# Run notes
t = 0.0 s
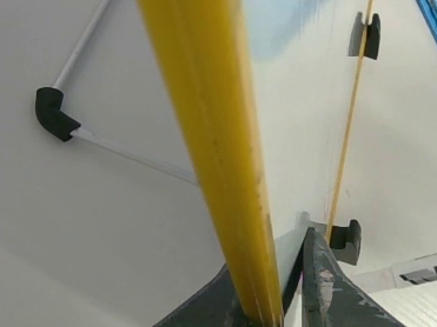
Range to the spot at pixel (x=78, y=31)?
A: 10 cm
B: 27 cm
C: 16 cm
B
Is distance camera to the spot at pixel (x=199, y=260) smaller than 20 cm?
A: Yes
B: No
B
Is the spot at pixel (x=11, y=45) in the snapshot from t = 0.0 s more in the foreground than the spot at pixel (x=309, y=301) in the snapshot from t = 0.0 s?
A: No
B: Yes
A
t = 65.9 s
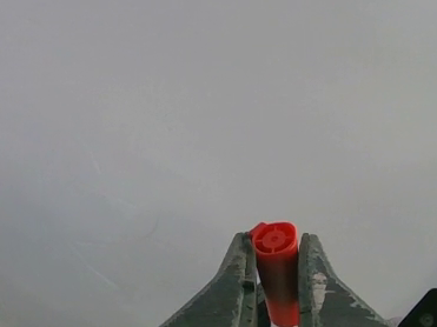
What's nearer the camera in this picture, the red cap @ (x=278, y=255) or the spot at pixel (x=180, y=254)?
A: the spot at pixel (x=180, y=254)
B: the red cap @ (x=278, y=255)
B
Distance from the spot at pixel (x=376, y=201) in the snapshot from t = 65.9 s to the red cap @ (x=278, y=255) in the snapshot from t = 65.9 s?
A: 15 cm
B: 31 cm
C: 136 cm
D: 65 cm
D
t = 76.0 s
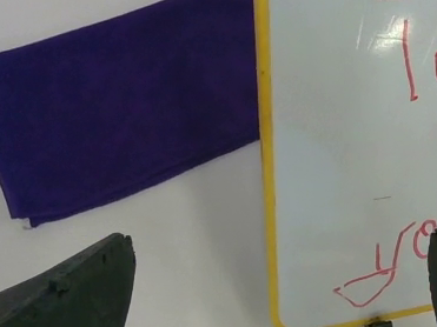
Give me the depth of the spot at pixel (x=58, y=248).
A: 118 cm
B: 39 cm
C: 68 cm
B
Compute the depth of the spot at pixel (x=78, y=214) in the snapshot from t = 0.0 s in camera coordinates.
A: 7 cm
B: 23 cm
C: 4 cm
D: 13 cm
B
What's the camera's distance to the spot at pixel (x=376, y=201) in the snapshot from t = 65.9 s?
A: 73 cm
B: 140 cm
A
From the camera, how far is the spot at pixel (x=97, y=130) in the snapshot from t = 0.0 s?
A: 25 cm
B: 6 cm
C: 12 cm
A
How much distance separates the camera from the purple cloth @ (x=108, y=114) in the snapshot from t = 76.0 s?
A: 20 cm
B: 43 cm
B
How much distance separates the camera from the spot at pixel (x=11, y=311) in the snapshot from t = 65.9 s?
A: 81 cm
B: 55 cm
A
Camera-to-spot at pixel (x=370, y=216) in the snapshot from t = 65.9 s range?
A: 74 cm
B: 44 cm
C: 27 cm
A
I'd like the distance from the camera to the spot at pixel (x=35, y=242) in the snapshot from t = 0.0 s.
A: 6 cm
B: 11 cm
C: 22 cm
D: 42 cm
C
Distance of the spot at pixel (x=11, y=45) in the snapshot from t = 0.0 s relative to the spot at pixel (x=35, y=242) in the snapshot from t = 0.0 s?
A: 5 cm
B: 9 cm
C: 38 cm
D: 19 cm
B
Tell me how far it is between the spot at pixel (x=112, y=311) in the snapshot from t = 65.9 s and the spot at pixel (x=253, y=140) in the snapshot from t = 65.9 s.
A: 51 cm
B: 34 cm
B
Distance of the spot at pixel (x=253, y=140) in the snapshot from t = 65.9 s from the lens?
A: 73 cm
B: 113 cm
A
